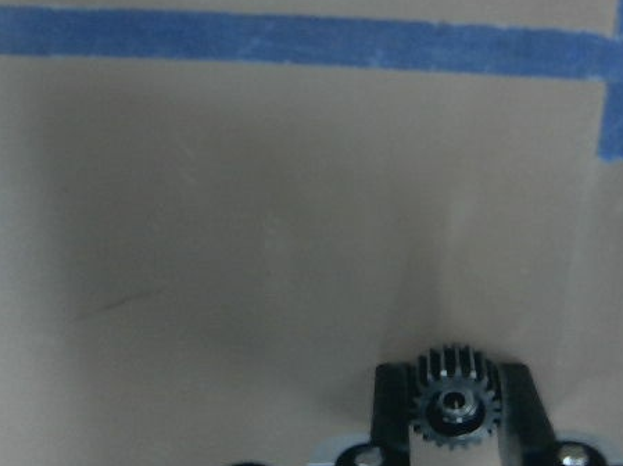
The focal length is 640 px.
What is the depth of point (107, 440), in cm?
16.4
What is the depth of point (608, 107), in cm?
13.4
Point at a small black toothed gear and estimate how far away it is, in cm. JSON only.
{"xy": [455, 412], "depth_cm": 13.4}
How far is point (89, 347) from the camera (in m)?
0.156
